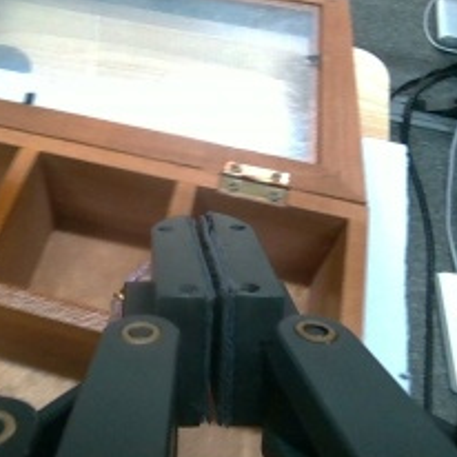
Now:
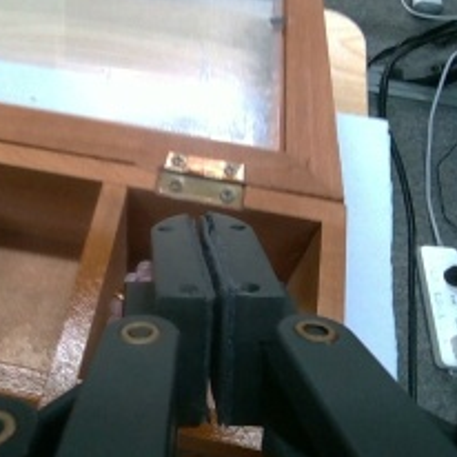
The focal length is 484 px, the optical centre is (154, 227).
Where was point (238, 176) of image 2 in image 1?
[283, 181]
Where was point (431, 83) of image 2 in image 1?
[454, 115]
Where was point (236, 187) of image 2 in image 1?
[281, 190]
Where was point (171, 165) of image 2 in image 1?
[230, 171]
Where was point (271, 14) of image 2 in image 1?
[309, 52]
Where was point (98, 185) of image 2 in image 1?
[173, 183]
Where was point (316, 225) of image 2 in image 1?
[343, 222]
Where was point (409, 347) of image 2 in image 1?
[425, 371]
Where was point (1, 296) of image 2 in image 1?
[80, 273]
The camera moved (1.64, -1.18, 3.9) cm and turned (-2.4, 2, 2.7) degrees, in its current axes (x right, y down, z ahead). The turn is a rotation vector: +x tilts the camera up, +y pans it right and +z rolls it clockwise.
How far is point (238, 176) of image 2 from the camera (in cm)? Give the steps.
Same point in image 1: (283, 181)
Lens distortion: small
Corrected for the turn = (283, 181) rotated by (2.4, -2, -2.7) degrees = (263, 155)
Parallax in x = 263 − 238 = 25 px
Pixels from centre = 263 − 154 = 109 px
Depth = (focal length × move right − pixels from centre × move ahead) ÷ parallax = (484 × 1.64 − 109 × 3.9) ÷ 25 = (793.76 − 425.1) ÷ 25 = 368.66 ÷ 25 = 14.7 cm
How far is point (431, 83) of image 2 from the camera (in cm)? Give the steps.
Same point in image 1: (454, 115)
Lens distortion: small
Corrected for the turn = (454, 115) rotated by (2.4, -2, -2.7) degrees = (428, 82)
Parallax in x = 428 − 431 = -3 px, too small to triangulate
Depth ≈ 109.8 cm
